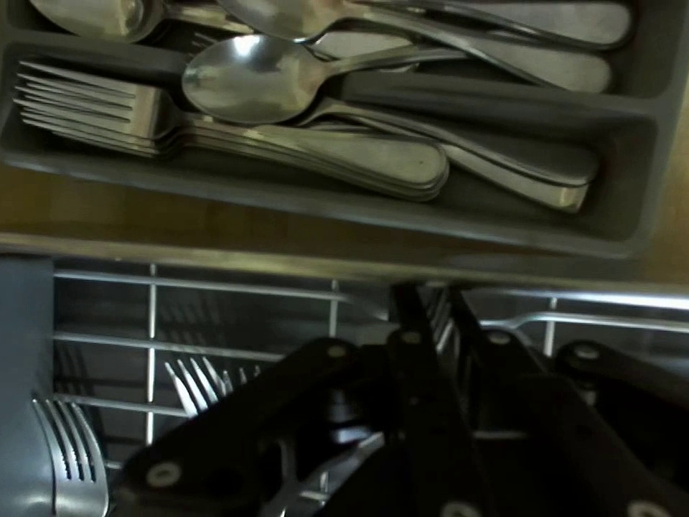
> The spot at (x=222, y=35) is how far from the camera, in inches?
10.3 in.
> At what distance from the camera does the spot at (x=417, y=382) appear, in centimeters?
10.2 cm.
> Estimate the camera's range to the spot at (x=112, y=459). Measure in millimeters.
253 mm.
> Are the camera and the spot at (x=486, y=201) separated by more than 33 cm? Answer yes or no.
No.
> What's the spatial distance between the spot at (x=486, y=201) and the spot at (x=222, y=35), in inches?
6.1 in.
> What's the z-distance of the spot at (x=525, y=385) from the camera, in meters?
0.102 m.
